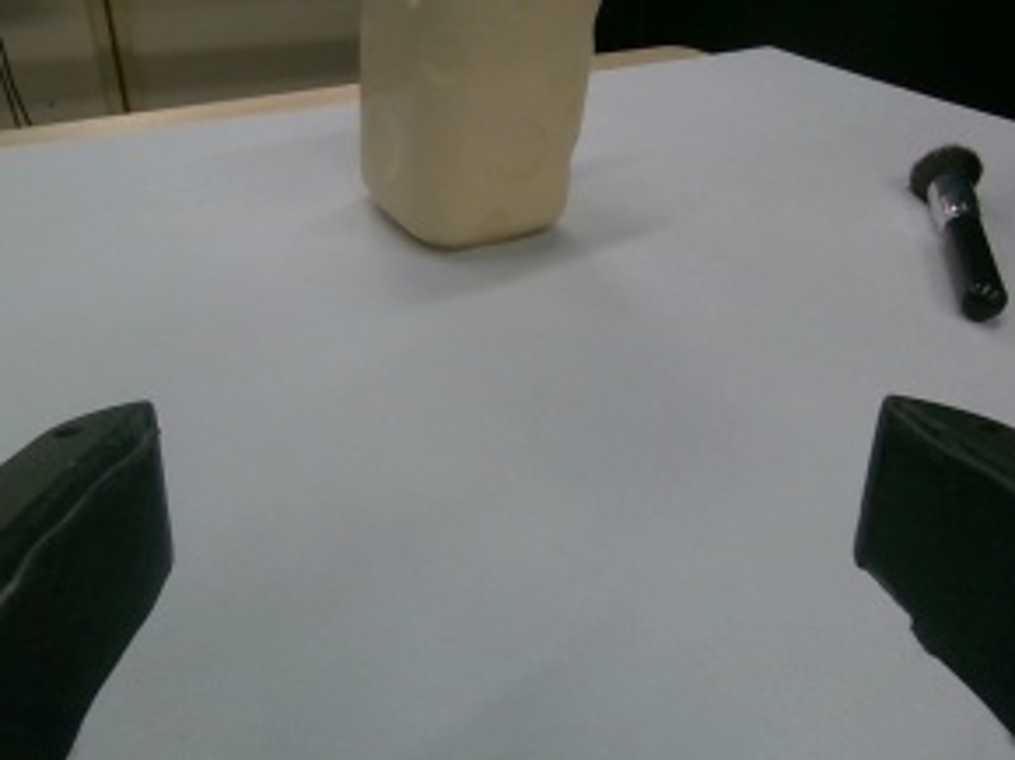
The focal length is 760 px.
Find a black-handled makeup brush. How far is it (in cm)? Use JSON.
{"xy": [960, 232], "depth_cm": 35.6}
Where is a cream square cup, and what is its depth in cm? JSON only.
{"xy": [477, 99], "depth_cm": 29.3}
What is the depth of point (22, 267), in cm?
30.8
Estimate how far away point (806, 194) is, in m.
0.417
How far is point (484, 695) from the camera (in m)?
0.172
